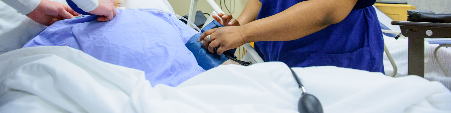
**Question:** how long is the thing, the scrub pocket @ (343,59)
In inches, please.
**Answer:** about 8.2 inches

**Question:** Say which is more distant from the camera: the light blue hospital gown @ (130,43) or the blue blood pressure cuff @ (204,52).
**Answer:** the blue blood pressure cuff

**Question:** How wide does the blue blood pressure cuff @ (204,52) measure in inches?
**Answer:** about 5.3 inches

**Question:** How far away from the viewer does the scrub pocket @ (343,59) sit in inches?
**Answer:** about 36.3 inches

